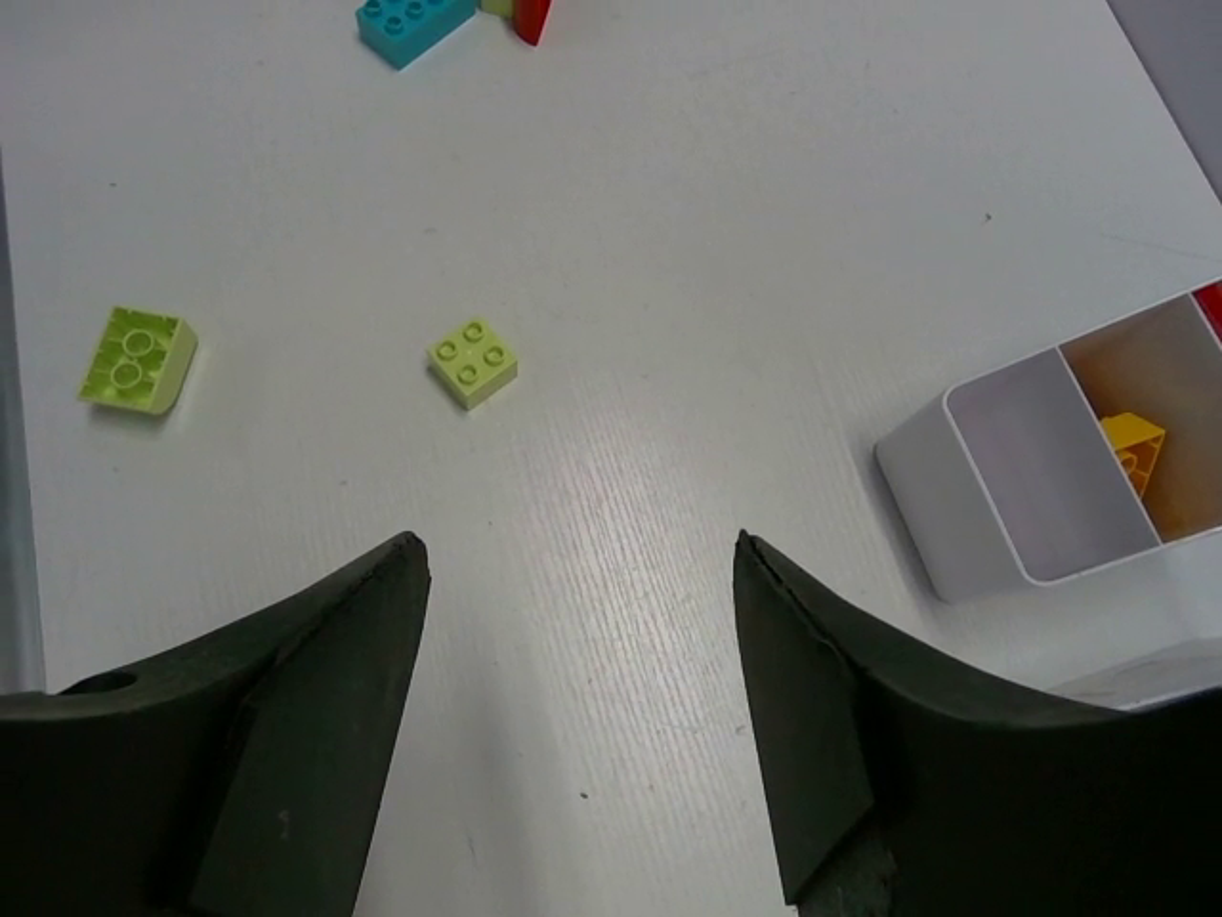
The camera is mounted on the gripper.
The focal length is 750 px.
Which half of the picture would contain the part of the bin at 936,516, left or right, after a flip that keeps the top and bottom edges where they are?
Answer: left
If the image is split into two equal columns numbered 0 and 1 from the right, which holds the bin at 936,516, column 1 or column 0?
Answer: column 0
